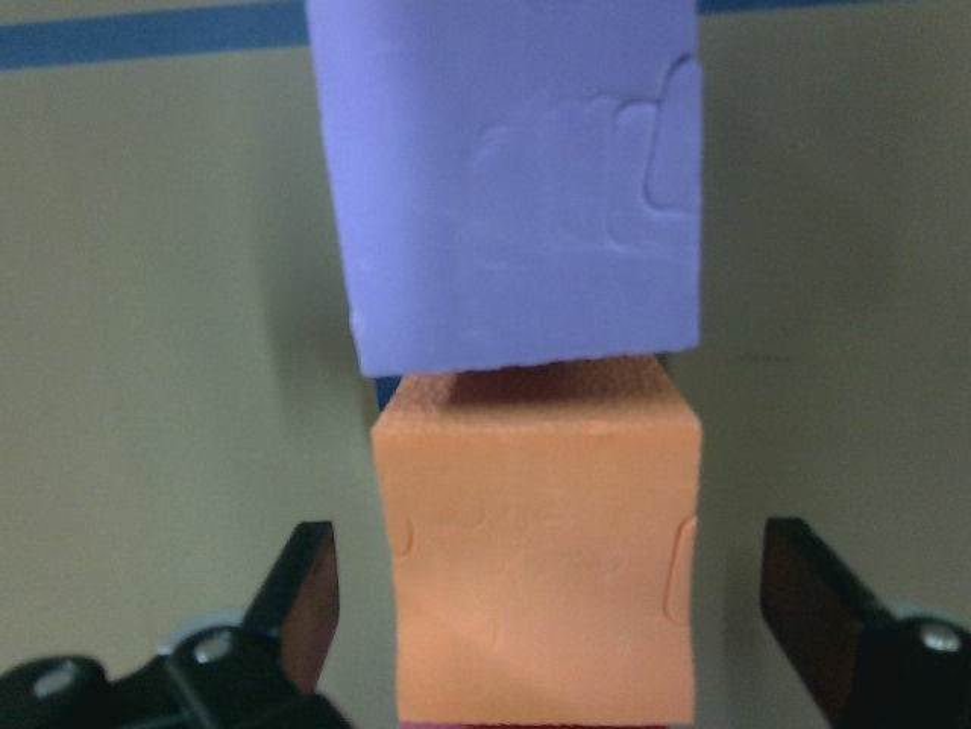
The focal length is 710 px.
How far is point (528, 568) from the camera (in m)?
0.138
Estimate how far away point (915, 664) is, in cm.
9.2
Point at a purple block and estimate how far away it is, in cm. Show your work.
Position in the image: (513, 140)
Opposite edges: (332, 189), (700, 164)
Size in the image = sqrt((700 - 332)**2 + (189 - 164)**2) = 369 px
True size ~ 6.0 cm
Depth = focal length * true size / size in the image = 710 * 6.0 / 369 = 11.5 cm
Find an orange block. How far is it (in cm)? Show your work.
Position in the image: (540, 485)
Opposite edges: (390, 541), (692, 541)
Size in the image = 692 - 390 = 302 px
True size ~ 5.7 cm
Depth = focal length * true size / size in the image = 710 * 5.7 / 302 = 13.4 cm
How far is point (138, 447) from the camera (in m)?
0.219
